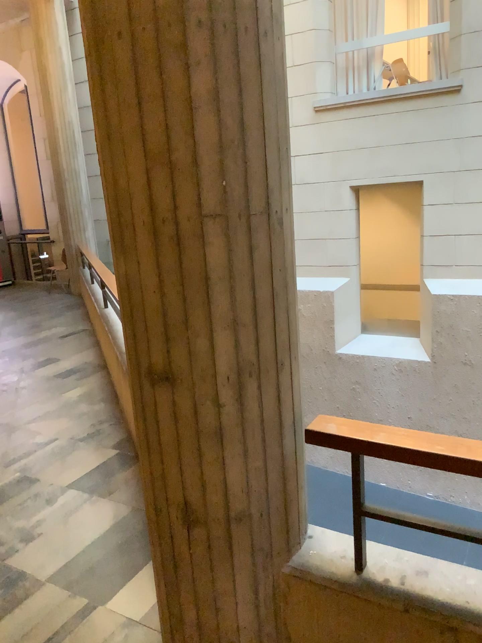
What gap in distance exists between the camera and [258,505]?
5.08 ft

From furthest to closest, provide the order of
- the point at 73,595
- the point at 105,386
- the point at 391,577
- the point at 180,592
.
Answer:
the point at 105,386, the point at 73,595, the point at 180,592, the point at 391,577

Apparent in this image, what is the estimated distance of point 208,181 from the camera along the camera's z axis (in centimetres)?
132

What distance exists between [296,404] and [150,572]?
1168 mm

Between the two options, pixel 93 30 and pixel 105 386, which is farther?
pixel 105 386

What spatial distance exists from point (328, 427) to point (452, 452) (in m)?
0.33

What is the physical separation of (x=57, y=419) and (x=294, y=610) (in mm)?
2839

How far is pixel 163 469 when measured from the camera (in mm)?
1548

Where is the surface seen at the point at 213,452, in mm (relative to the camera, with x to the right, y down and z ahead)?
(-73, 381, 1478)

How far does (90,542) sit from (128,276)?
1666 mm

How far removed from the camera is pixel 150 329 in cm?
144

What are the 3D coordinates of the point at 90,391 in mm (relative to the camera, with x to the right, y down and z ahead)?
(-1266, 655, 4520)

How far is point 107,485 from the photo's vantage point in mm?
3051

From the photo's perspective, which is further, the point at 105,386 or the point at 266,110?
the point at 105,386

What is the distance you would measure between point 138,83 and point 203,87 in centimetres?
16

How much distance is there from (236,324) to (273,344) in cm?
14

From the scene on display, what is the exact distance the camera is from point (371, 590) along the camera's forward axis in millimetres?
1511

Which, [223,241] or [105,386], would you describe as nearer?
[223,241]

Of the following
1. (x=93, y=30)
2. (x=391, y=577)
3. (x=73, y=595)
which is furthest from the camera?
(x=73, y=595)

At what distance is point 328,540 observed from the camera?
1.72m

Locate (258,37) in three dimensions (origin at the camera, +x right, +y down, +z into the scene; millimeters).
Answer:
(46, -683, 1319)

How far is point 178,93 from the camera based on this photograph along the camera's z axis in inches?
50.0

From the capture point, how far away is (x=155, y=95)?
4.20 feet
